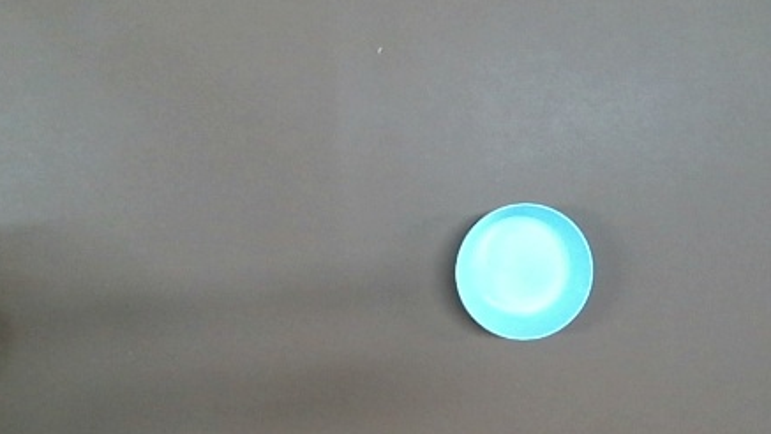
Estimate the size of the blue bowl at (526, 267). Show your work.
True size ≈ 12.3 cm
Edges: (523, 203), (523, 339)
Size in the image = 339 - 203 = 136 px
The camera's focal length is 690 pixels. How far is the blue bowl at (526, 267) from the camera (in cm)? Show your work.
Depth = focal length * true size / size in the image = 690 * 12.3 / 136 = 62.4 cm
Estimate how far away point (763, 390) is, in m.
0.651
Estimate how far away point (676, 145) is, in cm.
62.4
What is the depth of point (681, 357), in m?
0.649
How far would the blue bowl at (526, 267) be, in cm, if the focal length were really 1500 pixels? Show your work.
Depth = focal length * true size / size in the image = 1500 * 12.3 / 136 = 135.7 cm
